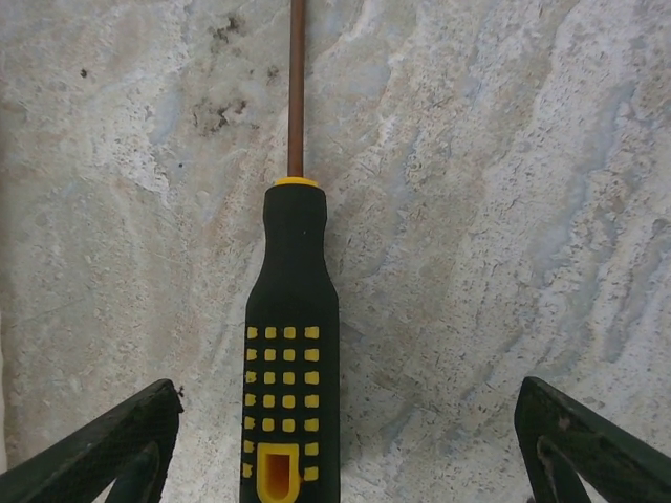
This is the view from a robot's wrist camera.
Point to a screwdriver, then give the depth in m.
(291, 335), 0.104 meters
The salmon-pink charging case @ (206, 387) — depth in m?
salmon-pink charging case not visible
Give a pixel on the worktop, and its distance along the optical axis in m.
(503, 210), 0.123 meters
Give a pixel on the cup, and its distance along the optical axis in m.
cup not visible
